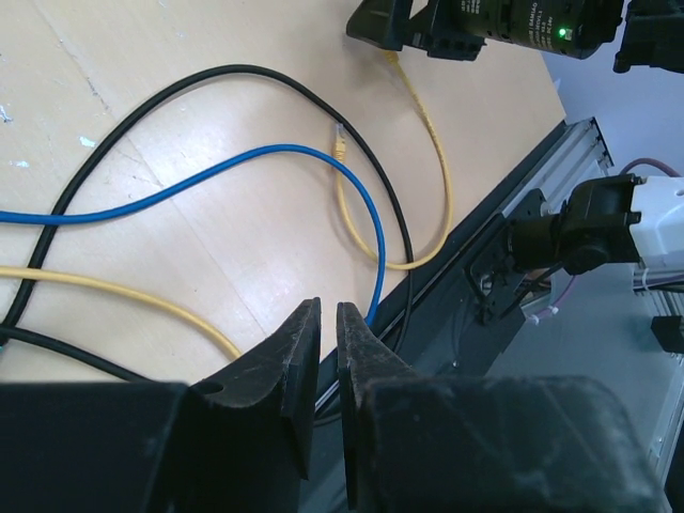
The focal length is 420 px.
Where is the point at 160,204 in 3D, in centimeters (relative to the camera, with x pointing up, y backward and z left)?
(4.0, -29.2, 12.9)

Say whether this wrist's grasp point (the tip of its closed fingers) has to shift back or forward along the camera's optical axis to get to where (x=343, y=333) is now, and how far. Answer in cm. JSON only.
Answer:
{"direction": "back", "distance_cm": 4.1}

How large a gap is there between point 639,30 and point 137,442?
0.305m

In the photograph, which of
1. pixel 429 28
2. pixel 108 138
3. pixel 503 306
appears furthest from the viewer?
pixel 503 306

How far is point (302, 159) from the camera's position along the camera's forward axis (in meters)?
0.363

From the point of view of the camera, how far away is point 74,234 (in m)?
0.260

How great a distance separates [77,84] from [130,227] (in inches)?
3.81

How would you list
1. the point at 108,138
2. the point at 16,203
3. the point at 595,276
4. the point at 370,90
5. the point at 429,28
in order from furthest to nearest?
the point at 595,276
the point at 370,90
the point at 429,28
the point at 108,138
the point at 16,203

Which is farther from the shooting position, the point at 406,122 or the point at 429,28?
the point at 406,122

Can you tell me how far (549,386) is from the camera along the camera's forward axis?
3.4 centimetres

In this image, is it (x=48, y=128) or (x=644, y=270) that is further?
(x=644, y=270)

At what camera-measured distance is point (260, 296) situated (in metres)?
0.328

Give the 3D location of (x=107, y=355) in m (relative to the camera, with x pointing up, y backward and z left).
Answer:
(-0.059, -0.264, 0.151)

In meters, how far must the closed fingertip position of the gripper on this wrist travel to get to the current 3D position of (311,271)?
0.210

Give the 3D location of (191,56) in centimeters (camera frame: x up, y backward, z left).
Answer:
(15.6, -31.4, 11.6)

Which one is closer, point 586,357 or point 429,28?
point 429,28

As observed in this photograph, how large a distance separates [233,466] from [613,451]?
1.75 inches

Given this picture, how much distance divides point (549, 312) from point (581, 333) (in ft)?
0.320

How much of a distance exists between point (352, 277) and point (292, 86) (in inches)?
6.88

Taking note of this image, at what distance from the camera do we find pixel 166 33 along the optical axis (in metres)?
0.304

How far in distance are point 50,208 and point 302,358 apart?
0.769 feet

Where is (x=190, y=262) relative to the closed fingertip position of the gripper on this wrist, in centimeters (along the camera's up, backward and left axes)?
(1.6, -15.0, 10.5)

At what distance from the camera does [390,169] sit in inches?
16.61

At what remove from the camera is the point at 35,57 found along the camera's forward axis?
0.843ft

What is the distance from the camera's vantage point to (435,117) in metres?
0.469

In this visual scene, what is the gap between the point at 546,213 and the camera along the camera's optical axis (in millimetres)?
574

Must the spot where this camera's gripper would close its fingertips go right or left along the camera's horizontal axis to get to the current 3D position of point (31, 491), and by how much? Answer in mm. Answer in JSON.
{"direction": "left", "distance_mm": 16}
